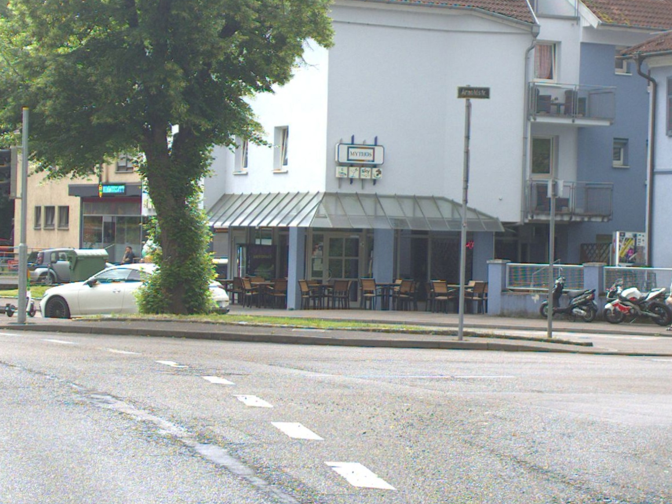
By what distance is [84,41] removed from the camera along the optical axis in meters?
35.2

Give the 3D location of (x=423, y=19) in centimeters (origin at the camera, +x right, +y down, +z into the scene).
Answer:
(251, -666, 5744)

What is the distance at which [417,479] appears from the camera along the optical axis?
13014 millimetres

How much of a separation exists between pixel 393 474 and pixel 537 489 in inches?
39.4

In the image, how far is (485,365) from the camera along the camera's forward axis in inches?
1092

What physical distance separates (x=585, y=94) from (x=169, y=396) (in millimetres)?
42579

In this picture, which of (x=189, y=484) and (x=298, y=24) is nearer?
(x=189, y=484)

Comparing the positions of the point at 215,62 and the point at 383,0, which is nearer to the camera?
the point at 215,62

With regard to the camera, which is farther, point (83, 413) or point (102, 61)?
point (102, 61)

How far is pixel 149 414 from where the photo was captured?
17.5 m

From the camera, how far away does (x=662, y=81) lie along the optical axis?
6172 cm

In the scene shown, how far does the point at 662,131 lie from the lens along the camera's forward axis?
61.8 meters

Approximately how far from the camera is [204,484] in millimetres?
12451

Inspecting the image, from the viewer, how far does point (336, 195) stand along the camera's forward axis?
56740 mm

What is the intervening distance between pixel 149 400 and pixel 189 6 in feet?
63.9

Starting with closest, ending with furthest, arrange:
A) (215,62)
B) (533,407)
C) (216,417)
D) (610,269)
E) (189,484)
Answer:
(189,484) < (216,417) < (533,407) < (215,62) < (610,269)

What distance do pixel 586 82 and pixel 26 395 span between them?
4318 cm

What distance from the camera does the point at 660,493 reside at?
12.7 metres

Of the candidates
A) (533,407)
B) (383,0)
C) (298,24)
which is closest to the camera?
(533,407)

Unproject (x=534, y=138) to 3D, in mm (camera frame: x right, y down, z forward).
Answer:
(5837, -3321, 58463)

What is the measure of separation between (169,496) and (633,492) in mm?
3099

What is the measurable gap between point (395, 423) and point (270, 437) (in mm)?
2092

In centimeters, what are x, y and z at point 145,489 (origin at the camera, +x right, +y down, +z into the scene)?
(-116, 143, 1205)
